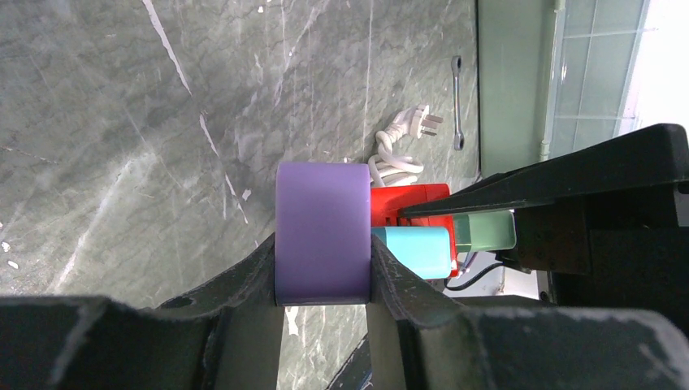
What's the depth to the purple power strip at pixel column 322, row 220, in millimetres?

Approximately 120 mm.

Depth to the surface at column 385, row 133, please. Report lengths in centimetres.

The camera is 36 cm from the surface at column 385, row 133.

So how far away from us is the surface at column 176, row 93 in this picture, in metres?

Close to 0.20 m.

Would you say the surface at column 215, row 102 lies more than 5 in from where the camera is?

yes

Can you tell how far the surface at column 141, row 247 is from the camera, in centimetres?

20 cm, roughly.

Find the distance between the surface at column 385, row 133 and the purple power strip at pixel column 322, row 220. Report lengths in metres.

approx 0.26 m

